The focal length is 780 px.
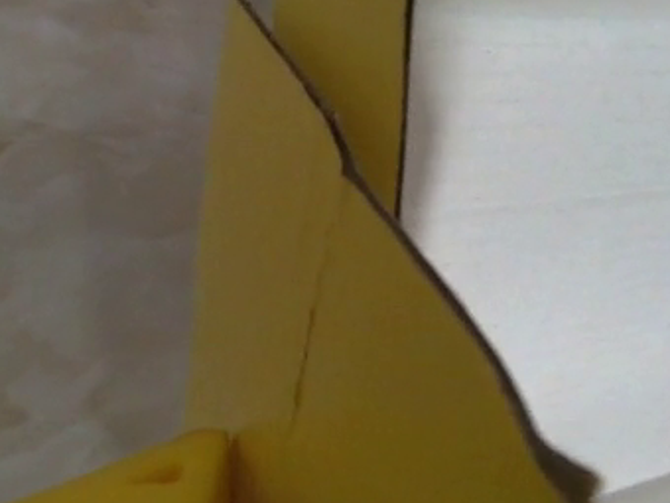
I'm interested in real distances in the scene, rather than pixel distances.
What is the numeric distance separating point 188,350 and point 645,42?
0.137 metres

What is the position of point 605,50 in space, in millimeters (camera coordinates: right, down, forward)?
(37, -28, 106)

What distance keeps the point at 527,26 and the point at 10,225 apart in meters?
0.159

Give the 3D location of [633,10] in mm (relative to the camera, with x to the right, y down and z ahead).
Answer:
(40, -32, 103)

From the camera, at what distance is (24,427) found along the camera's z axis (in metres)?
0.175

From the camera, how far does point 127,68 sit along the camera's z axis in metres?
0.266

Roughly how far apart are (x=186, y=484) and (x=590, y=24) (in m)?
0.076

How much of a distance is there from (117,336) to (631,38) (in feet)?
0.469

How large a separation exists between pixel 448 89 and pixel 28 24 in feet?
0.694

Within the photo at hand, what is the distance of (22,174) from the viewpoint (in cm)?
22.0

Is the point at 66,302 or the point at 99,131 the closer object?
the point at 66,302

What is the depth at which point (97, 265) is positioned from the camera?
0.210 meters

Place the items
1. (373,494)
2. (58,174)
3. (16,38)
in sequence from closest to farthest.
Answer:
(373,494), (58,174), (16,38)

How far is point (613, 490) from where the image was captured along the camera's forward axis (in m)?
0.199

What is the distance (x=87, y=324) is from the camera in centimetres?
19.7

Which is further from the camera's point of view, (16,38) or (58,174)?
(16,38)

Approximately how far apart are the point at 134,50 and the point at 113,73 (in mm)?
18

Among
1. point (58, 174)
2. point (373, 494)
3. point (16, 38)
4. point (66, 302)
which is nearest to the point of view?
point (373, 494)

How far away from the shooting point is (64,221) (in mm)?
215

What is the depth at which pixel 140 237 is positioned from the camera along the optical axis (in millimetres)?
222

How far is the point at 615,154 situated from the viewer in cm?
11.8

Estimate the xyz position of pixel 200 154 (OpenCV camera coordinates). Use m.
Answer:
(-0.044, -0.032, 0.252)
